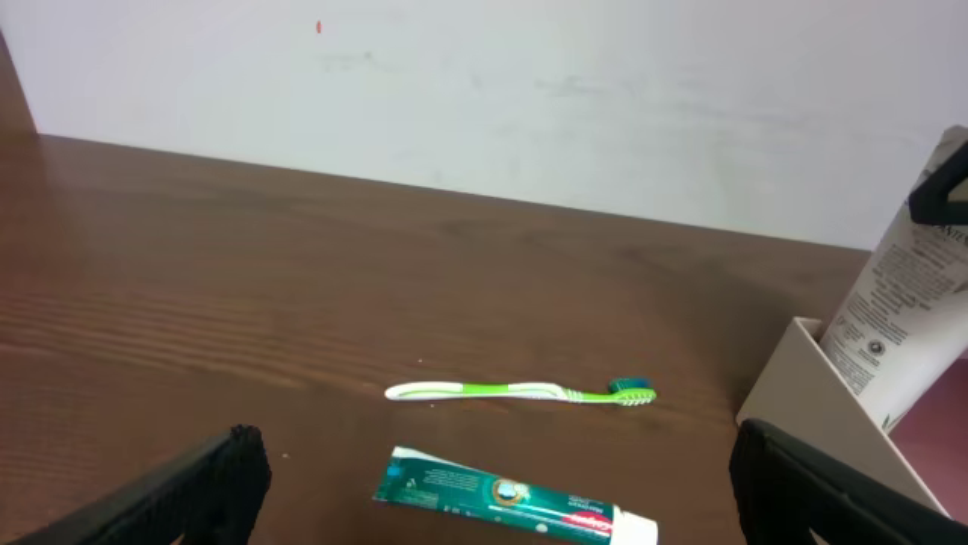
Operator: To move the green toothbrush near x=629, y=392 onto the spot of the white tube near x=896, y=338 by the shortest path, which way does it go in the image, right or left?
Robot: right
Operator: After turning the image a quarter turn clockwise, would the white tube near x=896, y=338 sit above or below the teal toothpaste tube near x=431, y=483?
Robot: below
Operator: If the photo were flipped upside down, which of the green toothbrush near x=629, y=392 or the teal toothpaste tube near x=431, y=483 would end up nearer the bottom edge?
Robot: the green toothbrush
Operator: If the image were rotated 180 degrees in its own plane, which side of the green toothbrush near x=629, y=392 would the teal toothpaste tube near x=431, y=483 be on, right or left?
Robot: right
